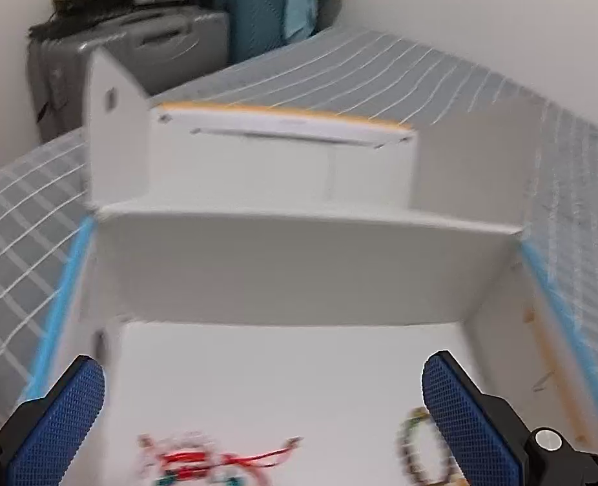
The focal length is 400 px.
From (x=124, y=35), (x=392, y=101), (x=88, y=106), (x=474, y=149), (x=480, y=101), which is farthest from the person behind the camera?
(x=480, y=101)

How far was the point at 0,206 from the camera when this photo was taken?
1.265ft

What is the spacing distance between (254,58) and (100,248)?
82.2cm

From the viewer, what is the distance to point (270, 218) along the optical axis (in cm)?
26.2

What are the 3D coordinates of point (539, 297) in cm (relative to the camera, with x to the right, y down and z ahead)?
(19.0, 4.1, 26.8)

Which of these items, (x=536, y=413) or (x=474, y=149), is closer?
(x=536, y=413)

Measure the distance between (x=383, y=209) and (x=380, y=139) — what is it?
0.093 metres

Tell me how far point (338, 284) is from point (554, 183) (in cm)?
66.5

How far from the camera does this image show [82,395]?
88 mm

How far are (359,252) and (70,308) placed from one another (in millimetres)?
201

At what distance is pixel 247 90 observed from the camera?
0.769m

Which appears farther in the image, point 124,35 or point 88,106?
point 124,35

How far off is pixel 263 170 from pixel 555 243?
1.532 ft

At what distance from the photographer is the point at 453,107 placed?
0.880 meters

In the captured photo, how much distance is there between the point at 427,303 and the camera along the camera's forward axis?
1.130ft

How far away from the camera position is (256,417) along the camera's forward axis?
0.275m

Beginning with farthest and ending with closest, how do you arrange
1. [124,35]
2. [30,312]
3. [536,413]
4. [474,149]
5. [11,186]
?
[124,35], [11,186], [474,149], [30,312], [536,413]

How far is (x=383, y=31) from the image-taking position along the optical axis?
46.68 inches

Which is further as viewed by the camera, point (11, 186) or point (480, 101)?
point (480, 101)

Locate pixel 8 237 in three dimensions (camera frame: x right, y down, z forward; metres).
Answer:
(-0.321, -0.009, 0.356)

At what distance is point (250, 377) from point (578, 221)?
0.666 metres

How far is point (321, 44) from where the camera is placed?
104.1 cm

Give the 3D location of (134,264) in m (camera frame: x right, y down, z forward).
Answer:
(-0.120, 0.015, 0.272)
